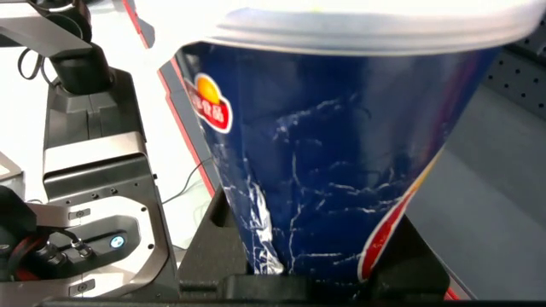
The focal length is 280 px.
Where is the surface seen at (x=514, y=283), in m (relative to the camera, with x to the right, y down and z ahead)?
(0.214, 0.113, 0.242)

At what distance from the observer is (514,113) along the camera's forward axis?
0.39 metres

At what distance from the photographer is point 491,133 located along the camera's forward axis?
14.42 inches

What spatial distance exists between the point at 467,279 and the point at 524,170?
0.597 feet

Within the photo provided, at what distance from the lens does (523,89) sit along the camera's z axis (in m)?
0.38

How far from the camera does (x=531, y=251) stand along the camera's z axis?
0.864 ft

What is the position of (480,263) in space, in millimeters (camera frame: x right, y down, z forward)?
(191, 100, 251)

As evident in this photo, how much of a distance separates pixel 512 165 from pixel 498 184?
4.5cm

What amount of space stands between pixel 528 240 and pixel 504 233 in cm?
2.2

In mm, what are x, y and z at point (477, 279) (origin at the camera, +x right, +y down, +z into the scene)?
(181, 109, 241)

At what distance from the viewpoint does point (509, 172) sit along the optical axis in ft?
1.07

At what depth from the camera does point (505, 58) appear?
1.254 feet

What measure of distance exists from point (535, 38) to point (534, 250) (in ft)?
0.91

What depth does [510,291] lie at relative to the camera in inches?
9.35

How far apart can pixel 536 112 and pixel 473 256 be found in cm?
25.5

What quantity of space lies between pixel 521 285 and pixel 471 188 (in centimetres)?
9.9

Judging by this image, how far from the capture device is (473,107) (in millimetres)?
398

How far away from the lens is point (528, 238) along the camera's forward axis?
0.27 m
